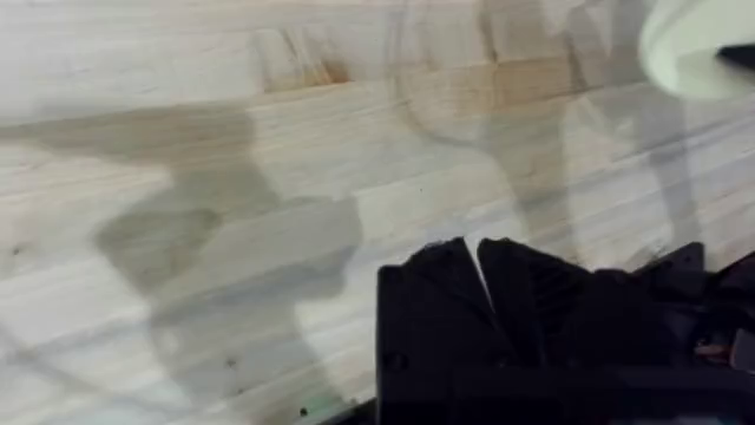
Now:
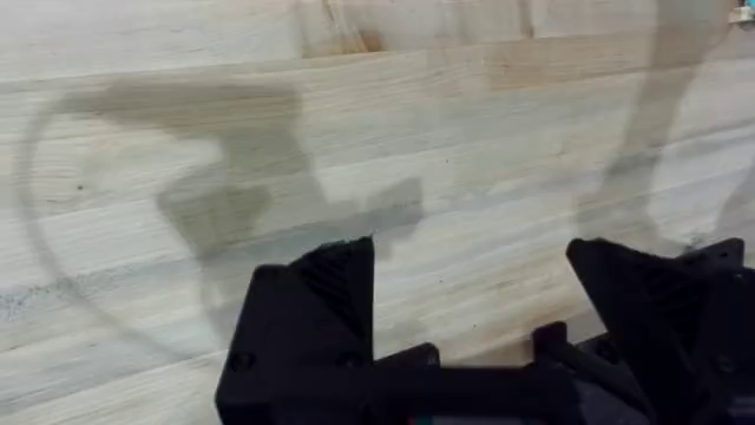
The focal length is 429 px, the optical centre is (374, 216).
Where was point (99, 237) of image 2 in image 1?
[42, 305]
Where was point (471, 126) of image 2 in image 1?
[442, 153]
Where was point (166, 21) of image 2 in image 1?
[112, 61]
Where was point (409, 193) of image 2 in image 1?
[386, 225]
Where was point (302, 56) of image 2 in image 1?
[264, 91]
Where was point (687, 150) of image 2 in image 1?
[645, 162]
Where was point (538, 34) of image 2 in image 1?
[501, 59]
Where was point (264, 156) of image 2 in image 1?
[229, 199]
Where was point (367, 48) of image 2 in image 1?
[332, 80]
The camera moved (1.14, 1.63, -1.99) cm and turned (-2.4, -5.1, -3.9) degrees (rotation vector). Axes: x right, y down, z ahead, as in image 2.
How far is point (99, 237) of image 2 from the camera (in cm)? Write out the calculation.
Match in image 1: (42, 305)
Lens distortion: small
Corrected for the turn = (42, 305) rotated by (2.4, 5.1, 3.9) degrees = (97, 262)
Shift in y = 262 - 237 = 25 px
Pixels from centre = 262 - 216 = 46 px
Depth = (focal length · move down - pixels from centre · move ahead) / shift = (429 · 1.63 - 46 · (-1.99)) / 25 = (699.27 - (-91.54)) / 25 = 790.81 / 25 = 31.6 cm
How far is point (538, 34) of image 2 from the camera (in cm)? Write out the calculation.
Match in image 1: (501, 59)
Lens distortion: small
Corrected for the turn = (501, 59) rotated by (2.4, 5.1, 3.9) degrees = (558, 44)
Shift in x = 558 - 538 = 20 px
Pixels from centre = 558 - 374 = 184 px
Depth = (focal length · move right - pixels from centre · move ahead) / shift = (429 · 1.14 - 184 · (-1.99)) / 20 = (489.06 - (-366.16)) / 20 = 855.22 / 20 = 42.8 cm
